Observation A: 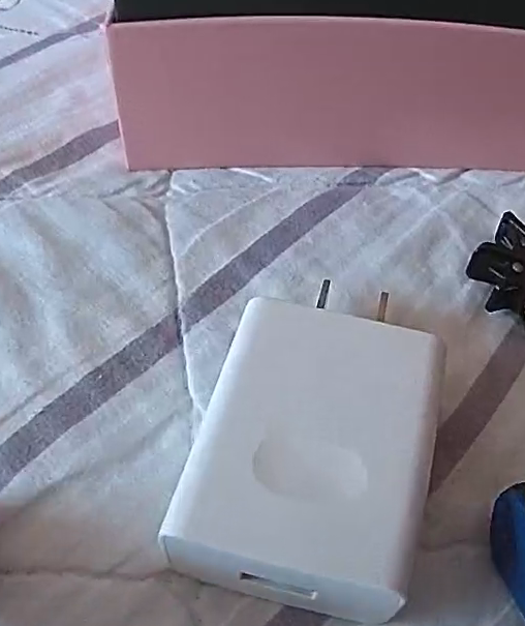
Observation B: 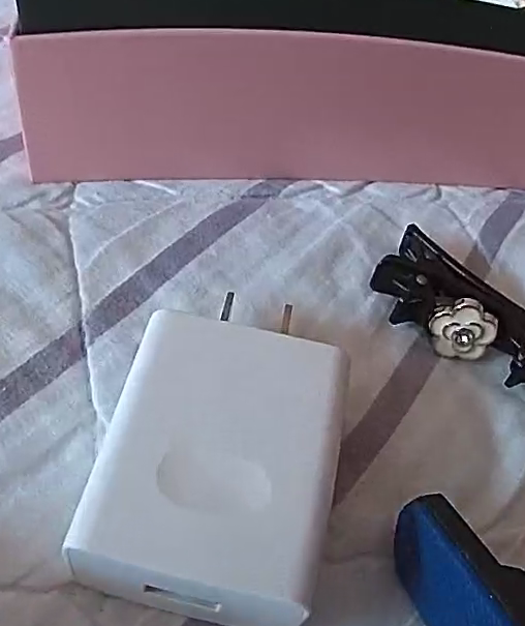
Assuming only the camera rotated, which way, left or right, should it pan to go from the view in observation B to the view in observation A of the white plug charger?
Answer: left
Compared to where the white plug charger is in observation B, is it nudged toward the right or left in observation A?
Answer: right
